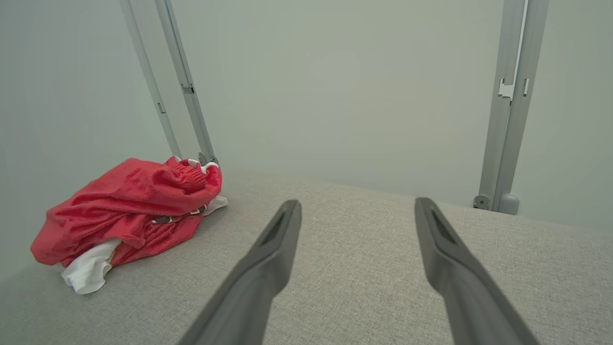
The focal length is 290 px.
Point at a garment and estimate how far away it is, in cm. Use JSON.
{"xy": [148, 190], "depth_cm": 32.8}
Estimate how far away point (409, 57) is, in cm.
63.1
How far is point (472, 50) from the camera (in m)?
0.570
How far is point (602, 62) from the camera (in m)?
0.489
